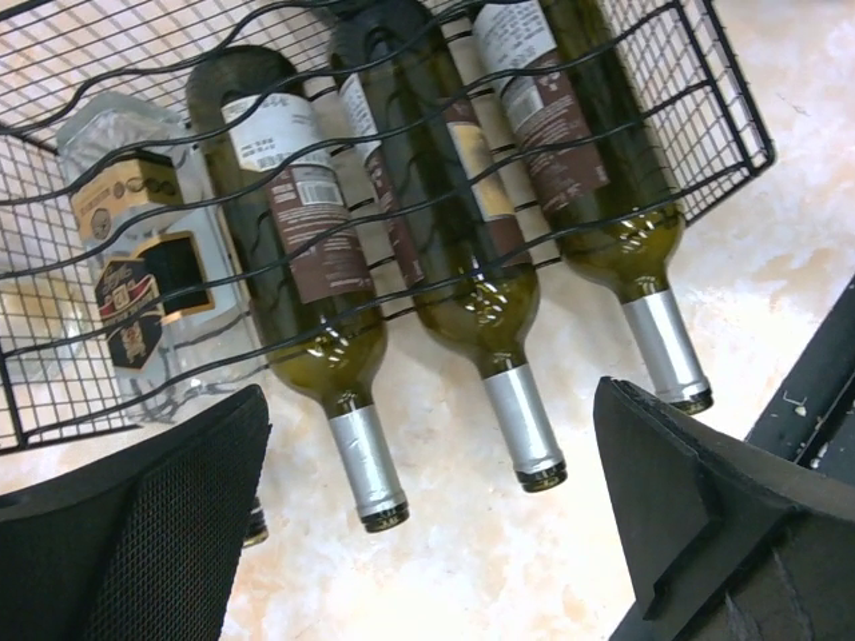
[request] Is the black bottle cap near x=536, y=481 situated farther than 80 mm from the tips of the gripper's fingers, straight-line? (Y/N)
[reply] Y.
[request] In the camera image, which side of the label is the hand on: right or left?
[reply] Right.
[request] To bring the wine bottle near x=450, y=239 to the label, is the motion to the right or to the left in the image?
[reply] Left.
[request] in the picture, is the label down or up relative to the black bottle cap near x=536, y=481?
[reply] Up.
